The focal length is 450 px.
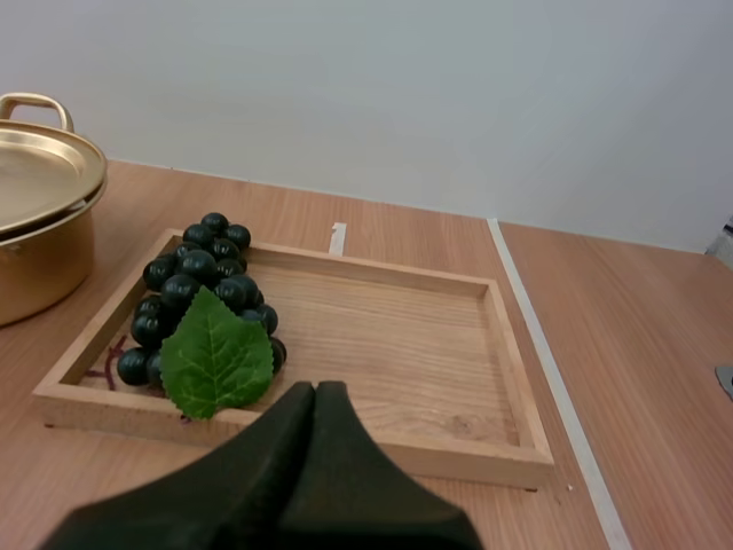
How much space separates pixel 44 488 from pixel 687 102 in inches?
22.07

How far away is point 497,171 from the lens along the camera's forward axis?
0.46 meters

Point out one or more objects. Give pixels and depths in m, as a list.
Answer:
- green leaf (214, 355): 0.217 m

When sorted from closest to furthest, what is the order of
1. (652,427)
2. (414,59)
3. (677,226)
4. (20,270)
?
(20,270)
(652,427)
(414,59)
(677,226)

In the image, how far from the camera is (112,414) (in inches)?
8.64

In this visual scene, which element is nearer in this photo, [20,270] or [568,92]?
[20,270]

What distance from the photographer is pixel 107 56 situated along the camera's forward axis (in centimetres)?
40.8

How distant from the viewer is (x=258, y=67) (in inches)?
16.11

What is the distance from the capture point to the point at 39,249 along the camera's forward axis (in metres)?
0.25

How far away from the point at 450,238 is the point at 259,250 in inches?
7.78

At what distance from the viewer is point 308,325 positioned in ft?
0.99

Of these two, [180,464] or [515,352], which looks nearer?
[180,464]

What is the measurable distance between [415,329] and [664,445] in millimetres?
175

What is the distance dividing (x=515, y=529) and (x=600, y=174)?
0.38 meters

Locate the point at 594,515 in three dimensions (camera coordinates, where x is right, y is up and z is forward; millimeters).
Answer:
(121, -126, 235)

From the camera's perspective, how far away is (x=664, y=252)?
1.644 feet

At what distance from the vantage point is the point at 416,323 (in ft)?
1.06

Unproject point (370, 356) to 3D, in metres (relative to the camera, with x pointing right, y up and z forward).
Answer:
(0.001, -0.051, 0.289)
